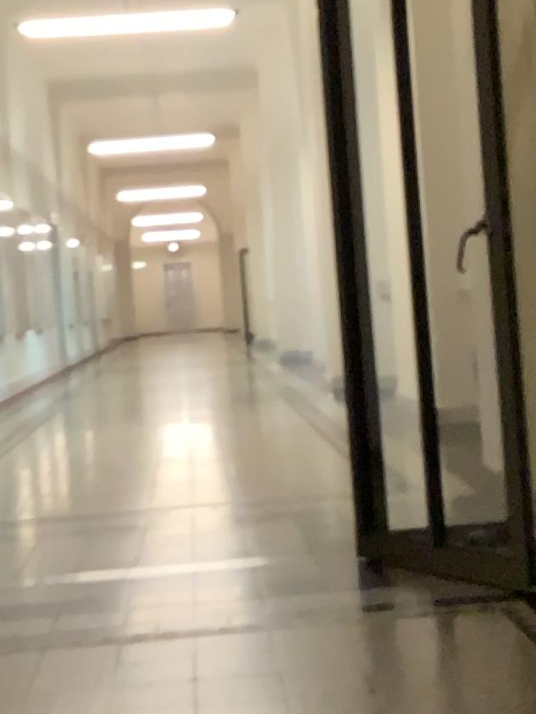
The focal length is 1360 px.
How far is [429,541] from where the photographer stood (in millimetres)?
4279

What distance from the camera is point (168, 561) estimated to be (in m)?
4.47

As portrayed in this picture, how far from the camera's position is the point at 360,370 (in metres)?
4.58

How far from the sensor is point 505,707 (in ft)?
9.39

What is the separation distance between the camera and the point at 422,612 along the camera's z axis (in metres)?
3.68
